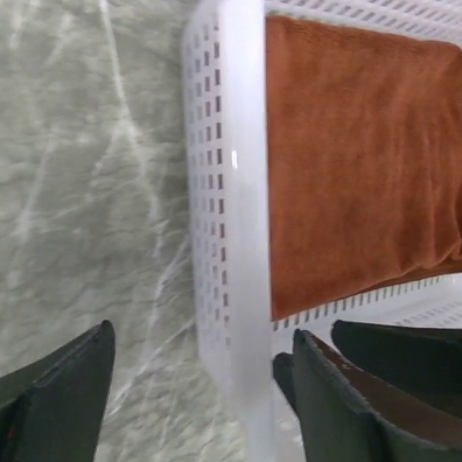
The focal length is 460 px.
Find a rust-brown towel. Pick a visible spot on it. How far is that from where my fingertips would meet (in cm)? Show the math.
Where the fingertips would meet: at (201, 337), depth ≈ 14.9 cm
Rust-brown towel: at (401, 134), depth ≈ 31.4 cm
Forward = object depth − fingertip depth = 31.4 − 14.9 = 16.5 cm
Right of the fingertips ≈ 13.2 cm
Down from the fingertips ≈ -12.0 cm
Total distance = √(forward² + right² + down²) = √(16.5² + 13.2² + (-12.0)²) = 24.3 cm
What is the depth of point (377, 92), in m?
0.295
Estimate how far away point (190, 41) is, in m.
0.225
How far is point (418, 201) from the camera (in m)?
0.332
